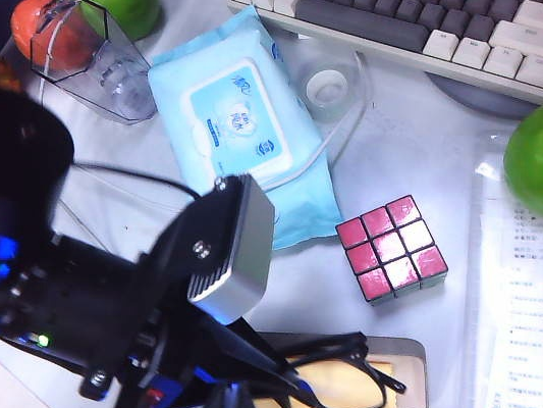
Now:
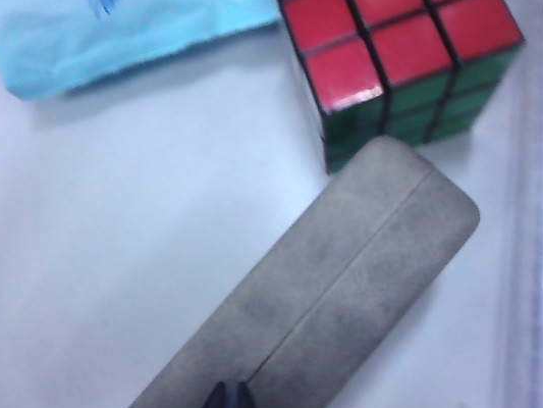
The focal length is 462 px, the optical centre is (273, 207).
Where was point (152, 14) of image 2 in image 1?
[283, 232]
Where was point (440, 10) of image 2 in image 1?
[412, 256]
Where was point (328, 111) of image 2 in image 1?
[368, 299]
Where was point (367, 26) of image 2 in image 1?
[382, 261]
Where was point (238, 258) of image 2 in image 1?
hidden
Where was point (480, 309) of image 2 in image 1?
[449, 375]
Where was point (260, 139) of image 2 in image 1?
[337, 284]
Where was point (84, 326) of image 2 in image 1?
hidden
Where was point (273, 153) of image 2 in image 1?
[344, 292]
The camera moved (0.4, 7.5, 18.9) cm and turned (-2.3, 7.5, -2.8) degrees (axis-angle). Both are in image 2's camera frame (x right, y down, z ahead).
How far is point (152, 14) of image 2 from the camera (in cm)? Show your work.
Same point in image 1: (283, 232)
Lens distortion: small
Corrected for the turn = (283, 232) rotated by (2.3, -7.5, 2.8) degrees = (222, 212)
Disparity in y = 212 − 14 = 198 px
Pixels from centre = 212 − 207 = 5 px
Depth = (focal length × move down − pixels from centre × move ahead) / disparity = (462 × 7.5 − 5 × 18.9) / 198 = (3465 − 94.5) / 198 = 3370.5 / 198 = 17.0 cm
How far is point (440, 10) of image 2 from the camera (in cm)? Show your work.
Same point in image 1: (412, 256)
Lens distortion: small
Corrected for the turn = (412, 256) rotated by (2.3, -7.5, 2.8) degrees = (346, 241)
Disparity in y = 241 − 10 = 231 px
Pixels from centre = 241 − 207 = 34 px
Depth = (focal length × move down − pixels from centre × move ahead) / disparity = (462 × 7.5 − 34 × 18.9) / 231 = (3465 − 642.6) / 231 = 2822.4 / 231 = 12.2 cm
